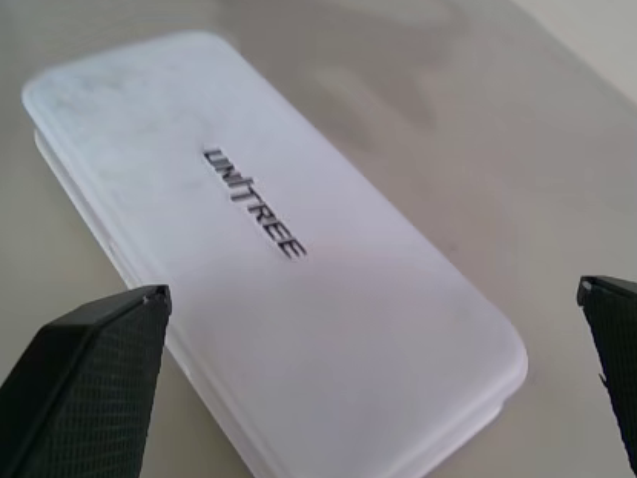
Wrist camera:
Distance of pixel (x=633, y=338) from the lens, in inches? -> 3
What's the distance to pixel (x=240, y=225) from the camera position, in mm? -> 181
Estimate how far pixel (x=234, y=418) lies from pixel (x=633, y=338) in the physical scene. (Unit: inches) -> 4
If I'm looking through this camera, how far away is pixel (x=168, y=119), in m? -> 0.21
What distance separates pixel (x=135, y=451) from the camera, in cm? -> 8
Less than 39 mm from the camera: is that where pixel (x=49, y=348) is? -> no
